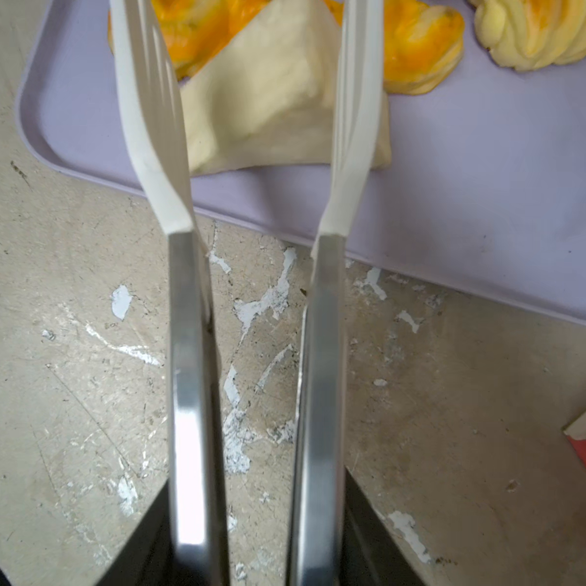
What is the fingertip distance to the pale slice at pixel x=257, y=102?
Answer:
approx 0.14 m
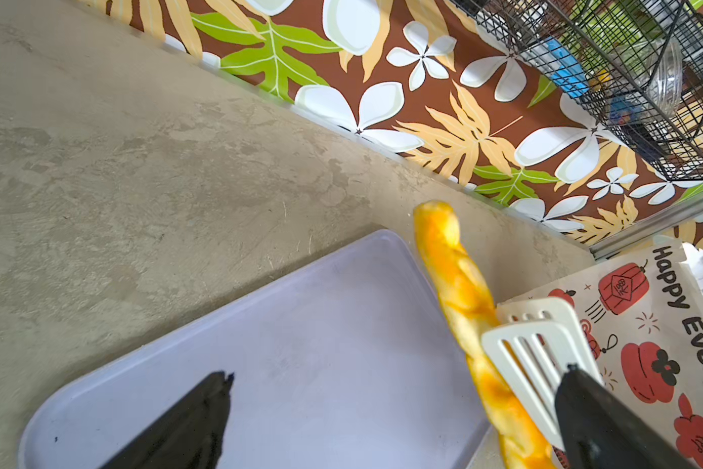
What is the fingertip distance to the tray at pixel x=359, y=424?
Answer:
approx 0.29 m
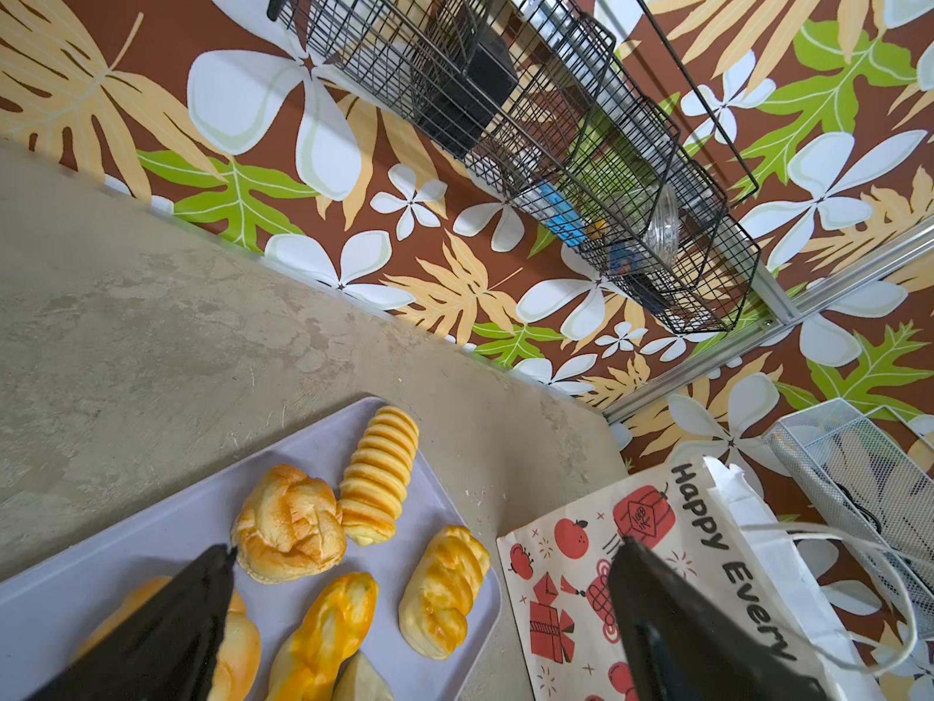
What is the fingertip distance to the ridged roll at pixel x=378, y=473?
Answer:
approx 0.31 m
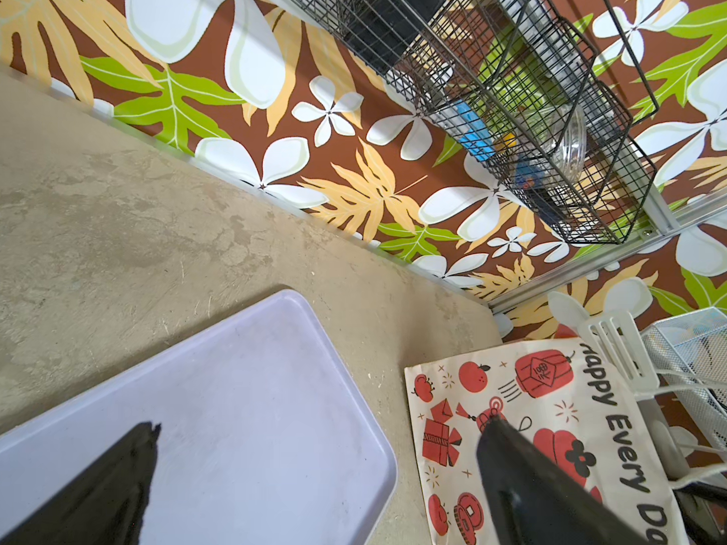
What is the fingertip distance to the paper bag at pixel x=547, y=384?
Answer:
approx 0.38 m
